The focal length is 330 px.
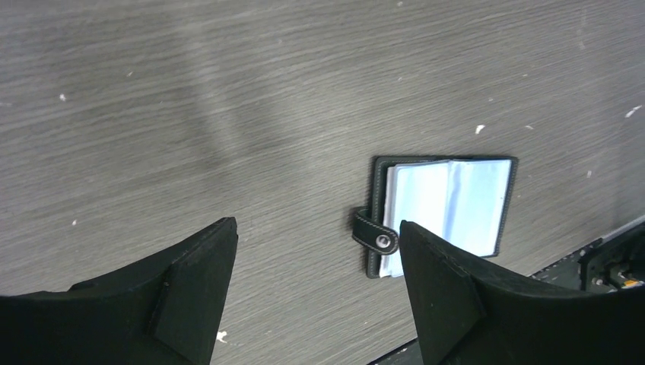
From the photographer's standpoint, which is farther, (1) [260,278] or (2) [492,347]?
(1) [260,278]

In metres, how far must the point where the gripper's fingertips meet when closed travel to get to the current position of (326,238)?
0.118

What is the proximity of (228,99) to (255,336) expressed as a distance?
183 mm

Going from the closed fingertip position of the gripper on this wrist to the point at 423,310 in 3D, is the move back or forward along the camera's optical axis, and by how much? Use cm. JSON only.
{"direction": "back", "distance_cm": 3.7}

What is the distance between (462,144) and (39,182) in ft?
1.009

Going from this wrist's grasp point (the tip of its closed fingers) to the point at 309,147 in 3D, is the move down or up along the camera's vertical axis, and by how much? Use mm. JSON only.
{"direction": "up", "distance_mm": 45}

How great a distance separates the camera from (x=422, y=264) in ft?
0.370

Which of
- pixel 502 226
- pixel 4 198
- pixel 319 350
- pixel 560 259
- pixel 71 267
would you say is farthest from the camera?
pixel 560 259

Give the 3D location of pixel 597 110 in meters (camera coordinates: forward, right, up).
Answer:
(0.352, 0.298, 0.079)

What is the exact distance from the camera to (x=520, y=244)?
358 millimetres

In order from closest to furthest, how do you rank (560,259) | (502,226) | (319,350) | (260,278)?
(260,278) < (319,350) < (502,226) < (560,259)

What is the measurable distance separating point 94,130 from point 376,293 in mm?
249

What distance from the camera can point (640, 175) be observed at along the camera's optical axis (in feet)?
1.353

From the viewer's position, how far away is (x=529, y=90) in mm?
308

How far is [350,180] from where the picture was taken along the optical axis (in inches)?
10.21

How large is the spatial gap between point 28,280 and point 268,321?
0.158 meters

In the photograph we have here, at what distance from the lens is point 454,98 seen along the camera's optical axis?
27.8cm

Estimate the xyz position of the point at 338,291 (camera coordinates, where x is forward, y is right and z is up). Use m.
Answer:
(0.281, 0.013, -0.093)

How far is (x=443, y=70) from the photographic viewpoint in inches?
10.52

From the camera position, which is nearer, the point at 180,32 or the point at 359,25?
the point at 180,32

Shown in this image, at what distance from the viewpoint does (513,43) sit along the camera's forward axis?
0.288 meters

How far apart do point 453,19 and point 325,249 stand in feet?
0.689

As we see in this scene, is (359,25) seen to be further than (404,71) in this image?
No

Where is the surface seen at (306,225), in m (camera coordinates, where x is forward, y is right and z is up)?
(0.255, -0.012, -0.032)

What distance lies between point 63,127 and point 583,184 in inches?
19.19

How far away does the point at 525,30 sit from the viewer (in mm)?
289

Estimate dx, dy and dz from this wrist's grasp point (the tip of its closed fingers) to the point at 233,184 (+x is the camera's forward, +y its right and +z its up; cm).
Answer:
(7.7, -5.8, 1.8)
